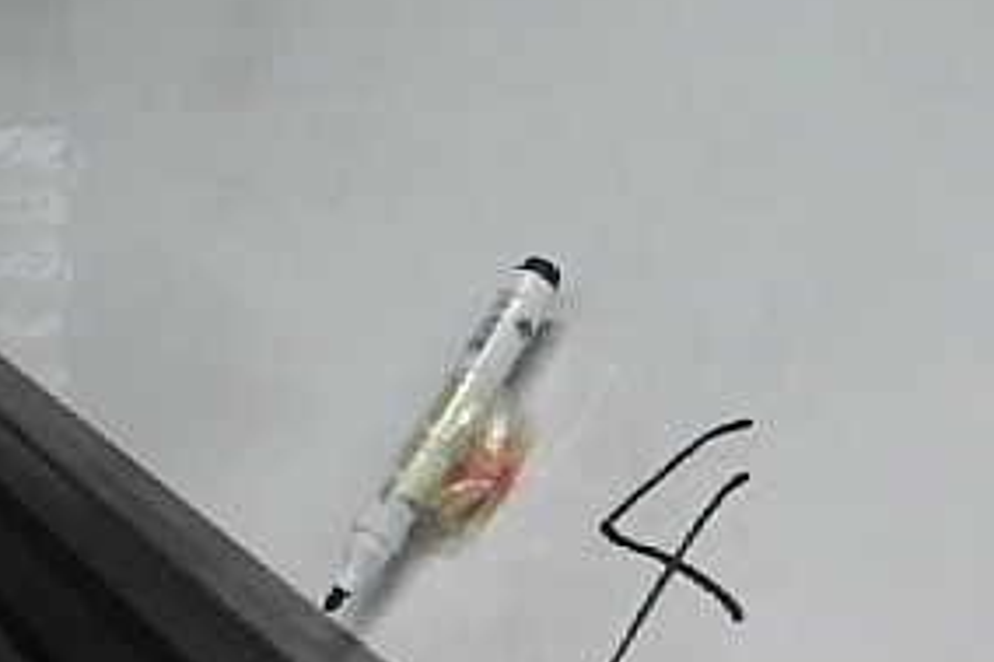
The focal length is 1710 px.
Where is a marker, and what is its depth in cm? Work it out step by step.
Location: (509, 327)
Edges: (333, 610), (549, 262)
Apparent size = sqrt((549 - 333)**2 + (610 - 262)**2) = 410 px
Real size ~ 12.7 cm
Depth = focal length * real size / apparent size = 1710 * 12.7 / 410 = 53.0 cm
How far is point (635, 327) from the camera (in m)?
0.530
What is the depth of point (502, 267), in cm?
57.8
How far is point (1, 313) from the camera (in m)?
0.724
